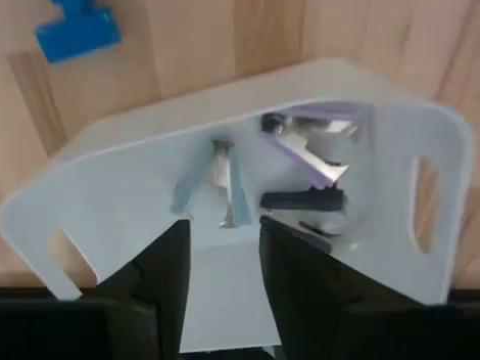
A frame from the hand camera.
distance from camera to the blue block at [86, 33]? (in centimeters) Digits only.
16.2

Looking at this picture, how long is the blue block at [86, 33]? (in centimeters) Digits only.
3.7

